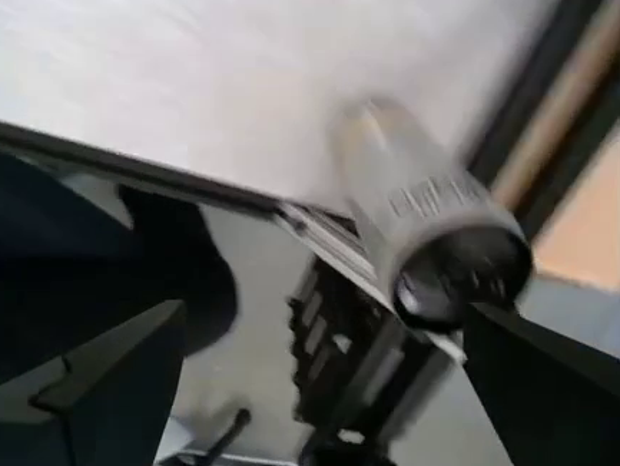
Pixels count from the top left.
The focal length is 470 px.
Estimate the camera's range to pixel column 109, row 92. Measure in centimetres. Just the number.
27.4
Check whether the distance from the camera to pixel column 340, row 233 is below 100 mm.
no
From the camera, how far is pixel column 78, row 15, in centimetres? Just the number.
25.1
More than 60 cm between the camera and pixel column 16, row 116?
no
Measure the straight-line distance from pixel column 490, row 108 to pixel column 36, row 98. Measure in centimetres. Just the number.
28.0
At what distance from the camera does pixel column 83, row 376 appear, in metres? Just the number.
0.065
